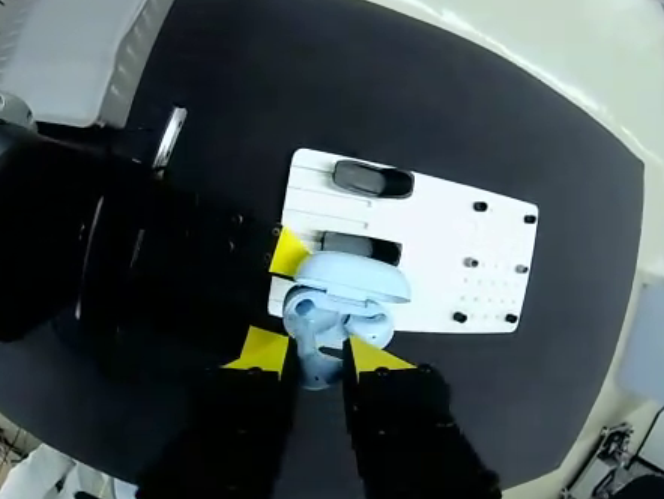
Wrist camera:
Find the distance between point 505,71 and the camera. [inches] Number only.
12.2
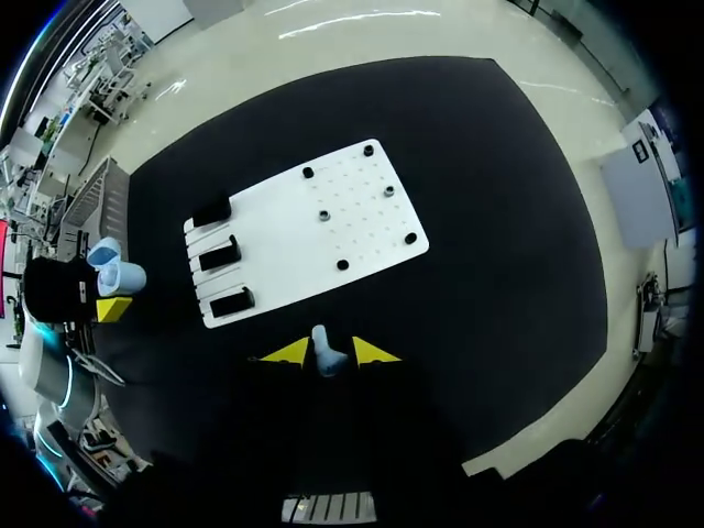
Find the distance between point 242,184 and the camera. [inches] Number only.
11.3
